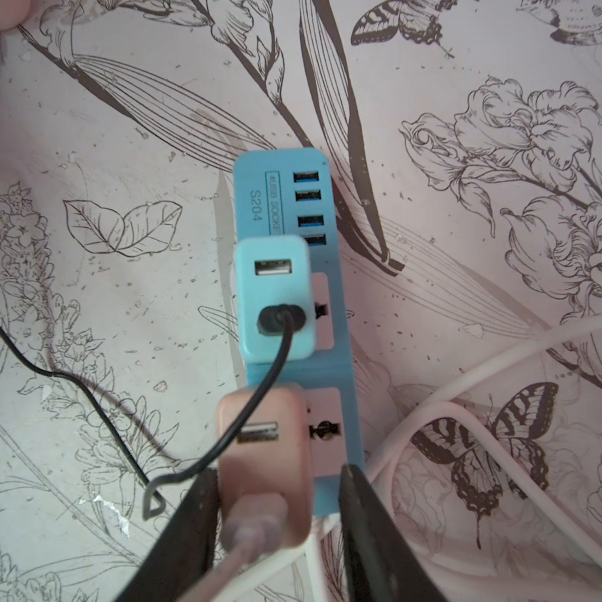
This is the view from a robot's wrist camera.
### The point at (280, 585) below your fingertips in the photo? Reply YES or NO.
YES

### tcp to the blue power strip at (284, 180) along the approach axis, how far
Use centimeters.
11.0 centimeters

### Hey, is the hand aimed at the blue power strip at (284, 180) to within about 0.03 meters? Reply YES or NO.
NO

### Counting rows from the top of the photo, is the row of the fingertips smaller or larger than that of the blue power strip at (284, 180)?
larger

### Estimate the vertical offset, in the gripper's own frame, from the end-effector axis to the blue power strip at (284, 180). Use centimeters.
6.0 centimeters up

